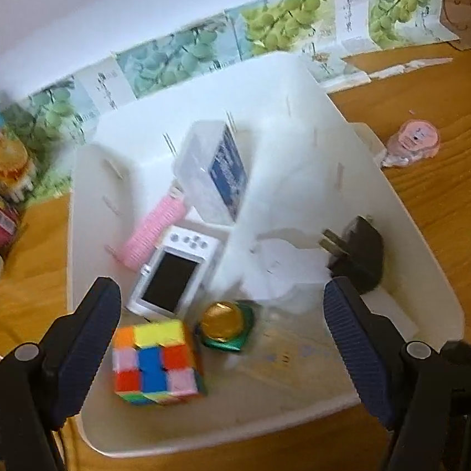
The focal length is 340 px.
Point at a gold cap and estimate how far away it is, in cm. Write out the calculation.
Location: (222, 321)
Edge pixels: (200, 322), (244, 322)
Apparent size = 244 - 200 = 44 px
Real size ≈ 3.0 cm
Depth = focal length * real size / apparent size = 340 * 3.0 / 44 = 23.2 cm
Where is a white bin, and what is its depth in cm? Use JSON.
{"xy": [315, 176], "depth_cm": 31.5}
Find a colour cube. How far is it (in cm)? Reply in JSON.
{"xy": [155, 356], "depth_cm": 21.0}
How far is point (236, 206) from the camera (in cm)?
30.7
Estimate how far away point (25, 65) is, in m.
0.33
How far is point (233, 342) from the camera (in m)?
0.22
